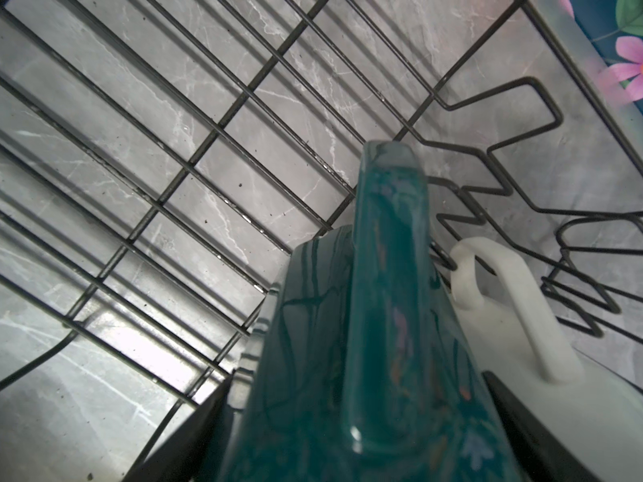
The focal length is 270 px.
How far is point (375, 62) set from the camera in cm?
17.5

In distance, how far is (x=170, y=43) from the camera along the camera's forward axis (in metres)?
0.171

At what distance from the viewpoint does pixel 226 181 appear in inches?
7.15

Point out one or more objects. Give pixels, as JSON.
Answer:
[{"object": "cream mug", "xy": [517, 333]}, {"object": "dark-green mug", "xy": [371, 325]}]

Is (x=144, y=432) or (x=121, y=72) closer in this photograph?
(x=121, y=72)

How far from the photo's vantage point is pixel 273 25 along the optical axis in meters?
0.171

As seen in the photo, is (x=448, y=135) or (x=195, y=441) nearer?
(x=195, y=441)

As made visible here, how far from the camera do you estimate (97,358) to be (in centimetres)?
19.4

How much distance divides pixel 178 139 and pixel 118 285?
0.093 m

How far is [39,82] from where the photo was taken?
172mm

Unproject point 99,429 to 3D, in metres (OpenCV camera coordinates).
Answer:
(-0.140, 0.113, 0.200)

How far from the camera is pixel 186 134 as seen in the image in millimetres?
177

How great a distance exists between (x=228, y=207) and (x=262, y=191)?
0.023 meters

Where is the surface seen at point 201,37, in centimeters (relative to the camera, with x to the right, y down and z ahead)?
(-7.1, -11.6, 17.1)

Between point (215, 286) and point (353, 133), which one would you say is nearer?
point (353, 133)

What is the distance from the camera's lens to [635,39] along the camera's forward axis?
17.1cm

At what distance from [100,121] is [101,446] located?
19.1 cm

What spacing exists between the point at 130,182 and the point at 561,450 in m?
0.224
